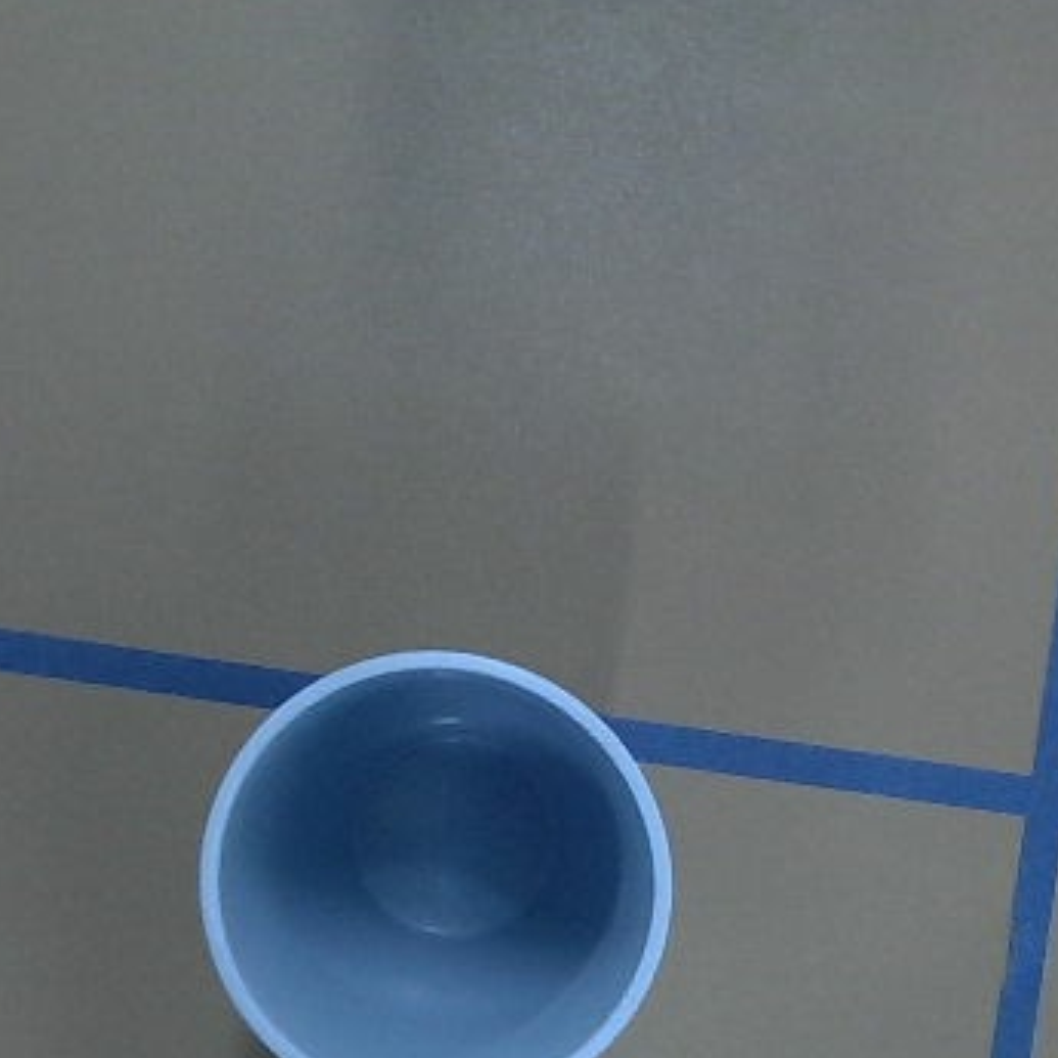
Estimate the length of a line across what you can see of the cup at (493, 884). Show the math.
Actual span: about 8.0 cm
Edge pixels: (200, 884), (673, 884)
Span in pixels = 673 - 200 = 473 px
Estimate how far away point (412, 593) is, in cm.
34.4
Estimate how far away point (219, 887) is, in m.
0.241
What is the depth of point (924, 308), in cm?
34.8
